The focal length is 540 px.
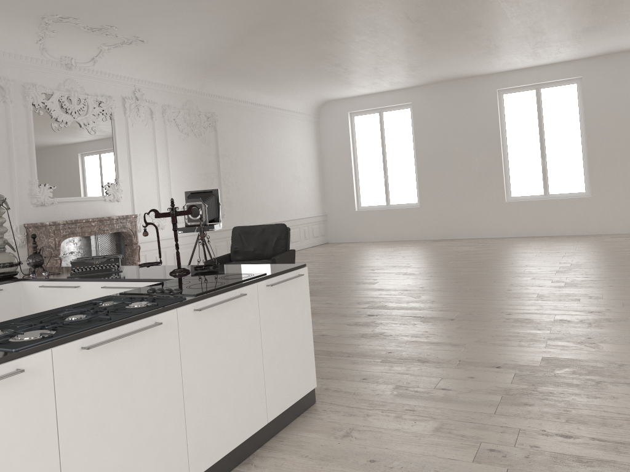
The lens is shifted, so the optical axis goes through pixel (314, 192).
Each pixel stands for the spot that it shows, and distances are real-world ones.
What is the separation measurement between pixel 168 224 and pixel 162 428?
24.4ft

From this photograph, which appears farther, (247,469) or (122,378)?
(247,469)

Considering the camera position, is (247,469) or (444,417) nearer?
(247,469)

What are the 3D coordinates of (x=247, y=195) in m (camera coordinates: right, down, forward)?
(-1.44, 0.07, 11.59)

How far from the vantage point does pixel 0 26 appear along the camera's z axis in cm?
679

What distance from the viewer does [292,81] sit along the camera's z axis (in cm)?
1178

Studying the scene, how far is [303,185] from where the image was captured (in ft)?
45.2

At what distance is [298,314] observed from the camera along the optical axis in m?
3.32

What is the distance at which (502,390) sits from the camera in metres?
3.42

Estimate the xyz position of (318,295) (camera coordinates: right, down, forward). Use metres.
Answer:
(0.04, 1.35, 7.11)

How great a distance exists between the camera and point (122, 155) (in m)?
8.62

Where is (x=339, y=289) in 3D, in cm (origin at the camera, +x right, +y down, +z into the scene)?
(33, 133, 745)

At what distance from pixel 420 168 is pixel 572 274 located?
658cm

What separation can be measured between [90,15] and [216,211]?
122 inches

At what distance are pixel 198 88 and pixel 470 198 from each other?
22.5 feet

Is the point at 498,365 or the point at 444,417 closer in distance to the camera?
the point at 444,417

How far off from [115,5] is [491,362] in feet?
18.9

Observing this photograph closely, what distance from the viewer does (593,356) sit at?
3929 millimetres

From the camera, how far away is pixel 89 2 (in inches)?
254

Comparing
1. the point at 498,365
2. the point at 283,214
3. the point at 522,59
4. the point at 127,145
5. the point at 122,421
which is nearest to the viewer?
the point at 122,421

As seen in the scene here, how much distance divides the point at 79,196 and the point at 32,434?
6.62 metres

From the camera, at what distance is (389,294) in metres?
6.87

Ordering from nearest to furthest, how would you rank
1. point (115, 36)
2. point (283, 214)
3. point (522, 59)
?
1. point (115, 36)
2. point (522, 59)
3. point (283, 214)
